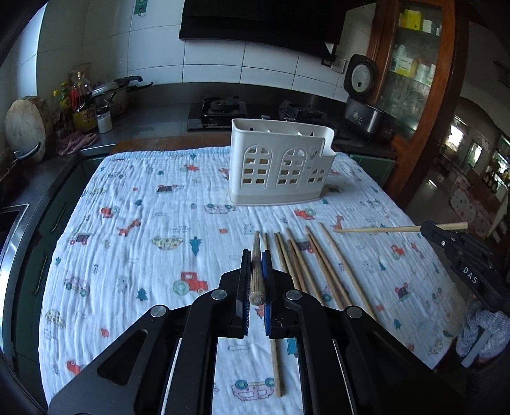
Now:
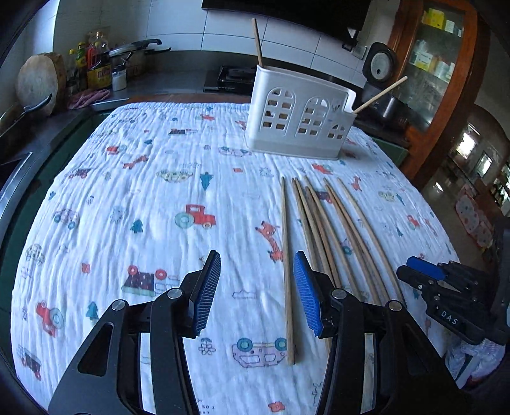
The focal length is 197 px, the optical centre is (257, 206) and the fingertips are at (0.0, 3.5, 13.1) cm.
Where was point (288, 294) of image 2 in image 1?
[273, 342]
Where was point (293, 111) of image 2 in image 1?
[271, 166]
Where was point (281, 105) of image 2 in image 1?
[258, 162]
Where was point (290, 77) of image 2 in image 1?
[264, 134]
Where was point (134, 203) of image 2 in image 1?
[135, 272]
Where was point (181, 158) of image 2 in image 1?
[171, 221]
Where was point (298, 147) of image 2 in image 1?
[280, 196]
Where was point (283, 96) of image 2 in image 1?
[260, 153]
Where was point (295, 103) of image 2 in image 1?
[272, 158]
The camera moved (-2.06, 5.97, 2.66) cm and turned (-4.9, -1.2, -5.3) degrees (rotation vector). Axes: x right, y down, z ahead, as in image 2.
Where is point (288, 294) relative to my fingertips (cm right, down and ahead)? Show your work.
In image 1: (273, 342)
Lens distortion: too large to triangulate
Depth by eye ≈ 16.9 cm
Right of the camera ≈ 2.9 cm
Down from the camera ≈ 8.1 cm
Offset = (right, down, depth) - fingertips = (2.9, 8.1, 16.9) - (0.0, 3.5, 13.1) = (2.9, 4.6, 3.8) cm
Between the fingers? no
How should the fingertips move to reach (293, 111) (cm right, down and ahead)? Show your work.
In image 1: (271, 166)
Lens distortion: too large to triangulate
Depth by eye ≈ 28.1 cm
Right of the camera ≈ 5.6 cm
Down from the camera ≈ -14.8 cm
Offset = (right, down, depth) - fingertips = (5.6, -14.8, 28.1) - (0.0, 3.5, 13.1) = (5.6, -18.3, 15.0) cm
Between the fingers? no
